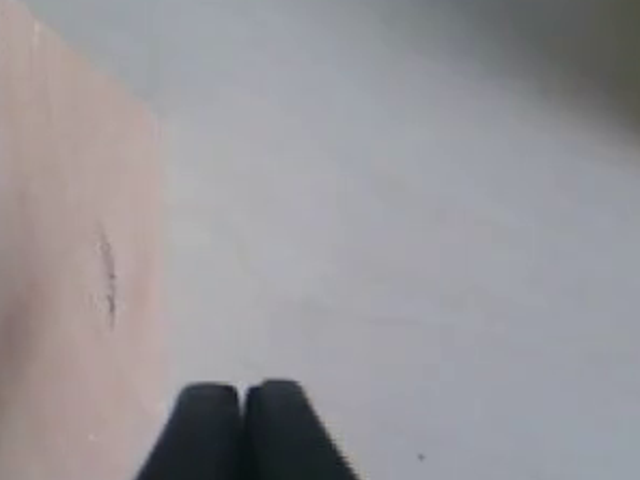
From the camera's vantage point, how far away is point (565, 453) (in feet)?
0.695

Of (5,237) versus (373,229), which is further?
(373,229)

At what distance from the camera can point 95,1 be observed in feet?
0.815

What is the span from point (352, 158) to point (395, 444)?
0.060 m

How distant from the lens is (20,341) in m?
0.161

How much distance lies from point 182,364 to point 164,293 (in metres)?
0.016

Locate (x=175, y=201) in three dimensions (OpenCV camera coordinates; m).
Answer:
(-0.032, -0.009, 0.236)

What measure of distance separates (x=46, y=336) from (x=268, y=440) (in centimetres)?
8.1

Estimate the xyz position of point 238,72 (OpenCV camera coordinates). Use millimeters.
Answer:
(-18, -38, 238)

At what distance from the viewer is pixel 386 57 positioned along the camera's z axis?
0.232 metres

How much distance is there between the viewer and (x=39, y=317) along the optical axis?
169 millimetres

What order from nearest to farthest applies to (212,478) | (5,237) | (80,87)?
(212,478), (5,237), (80,87)

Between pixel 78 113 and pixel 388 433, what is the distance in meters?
0.089

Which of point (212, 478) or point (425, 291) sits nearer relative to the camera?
point (212, 478)

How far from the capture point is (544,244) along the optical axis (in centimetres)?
21.9

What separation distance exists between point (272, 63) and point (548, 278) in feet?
0.248

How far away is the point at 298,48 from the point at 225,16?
20 mm

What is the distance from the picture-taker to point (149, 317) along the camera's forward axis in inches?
8.91

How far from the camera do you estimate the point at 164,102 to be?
24.1 centimetres

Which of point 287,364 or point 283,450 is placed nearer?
point 283,450

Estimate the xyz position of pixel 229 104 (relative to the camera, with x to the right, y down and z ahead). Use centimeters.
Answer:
(-2.0, -3.1, 23.7)

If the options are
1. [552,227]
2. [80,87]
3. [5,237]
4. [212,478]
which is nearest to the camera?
[212,478]

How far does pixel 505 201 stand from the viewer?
22.2cm
